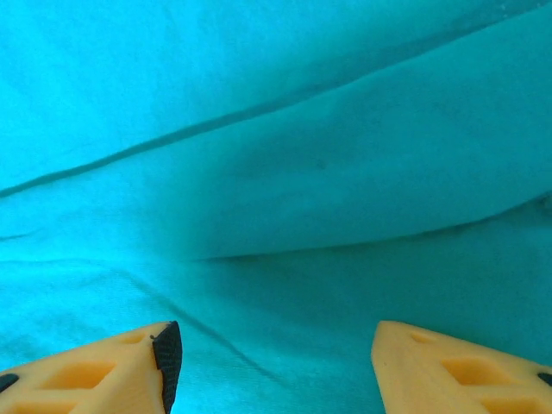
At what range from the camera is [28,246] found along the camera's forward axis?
0.487ft

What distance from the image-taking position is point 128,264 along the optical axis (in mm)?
127

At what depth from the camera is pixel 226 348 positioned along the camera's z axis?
0.368 feet

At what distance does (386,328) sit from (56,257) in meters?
0.13

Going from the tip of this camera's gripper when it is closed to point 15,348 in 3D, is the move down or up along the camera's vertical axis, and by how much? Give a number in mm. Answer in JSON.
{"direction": "down", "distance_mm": 28}

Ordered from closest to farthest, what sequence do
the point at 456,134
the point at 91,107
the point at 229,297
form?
the point at 456,134 < the point at 229,297 < the point at 91,107

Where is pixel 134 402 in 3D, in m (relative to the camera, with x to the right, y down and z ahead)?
(-0.028, 0.038, 0.067)

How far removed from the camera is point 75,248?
5.42 inches

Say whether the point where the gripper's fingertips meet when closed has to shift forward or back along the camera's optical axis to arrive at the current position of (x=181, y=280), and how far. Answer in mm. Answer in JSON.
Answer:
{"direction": "forward", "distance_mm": 25}

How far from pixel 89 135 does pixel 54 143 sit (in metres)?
0.02

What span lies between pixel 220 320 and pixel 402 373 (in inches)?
2.36

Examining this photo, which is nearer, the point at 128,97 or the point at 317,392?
the point at 317,392

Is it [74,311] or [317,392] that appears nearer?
[317,392]

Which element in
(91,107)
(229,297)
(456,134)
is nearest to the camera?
(456,134)

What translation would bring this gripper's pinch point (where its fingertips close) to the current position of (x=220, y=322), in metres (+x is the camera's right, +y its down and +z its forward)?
(-0.019, 0.002, 0.019)

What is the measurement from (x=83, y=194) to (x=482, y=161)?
0.454 feet

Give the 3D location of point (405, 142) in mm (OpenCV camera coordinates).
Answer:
(34, -18, 90)

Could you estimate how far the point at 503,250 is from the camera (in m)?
0.08

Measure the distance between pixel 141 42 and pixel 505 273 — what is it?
5.33 inches

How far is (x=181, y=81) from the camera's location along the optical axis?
115mm

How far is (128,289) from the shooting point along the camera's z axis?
128 mm

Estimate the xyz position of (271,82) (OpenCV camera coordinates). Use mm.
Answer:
(-2, -39, 103)

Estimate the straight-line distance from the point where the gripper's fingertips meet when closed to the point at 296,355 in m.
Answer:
0.01

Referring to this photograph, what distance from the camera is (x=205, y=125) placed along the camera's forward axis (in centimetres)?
11.3

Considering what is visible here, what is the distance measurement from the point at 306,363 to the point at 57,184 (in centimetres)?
12.2

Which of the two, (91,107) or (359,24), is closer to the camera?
(359,24)

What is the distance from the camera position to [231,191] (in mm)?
110
